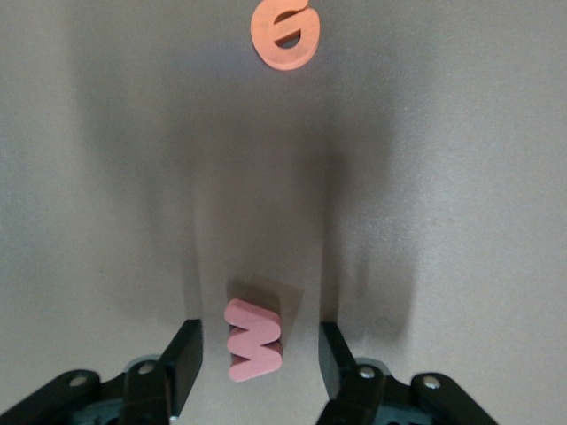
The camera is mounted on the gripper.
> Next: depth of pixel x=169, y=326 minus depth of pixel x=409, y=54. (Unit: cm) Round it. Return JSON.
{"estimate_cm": 3}
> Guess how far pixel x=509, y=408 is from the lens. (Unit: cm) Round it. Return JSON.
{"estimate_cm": 15}
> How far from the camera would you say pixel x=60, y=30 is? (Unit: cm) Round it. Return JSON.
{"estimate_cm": 14}
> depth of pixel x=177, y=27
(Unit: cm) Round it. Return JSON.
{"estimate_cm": 13}
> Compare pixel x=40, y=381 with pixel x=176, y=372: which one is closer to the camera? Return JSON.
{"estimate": "pixel x=176, y=372"}
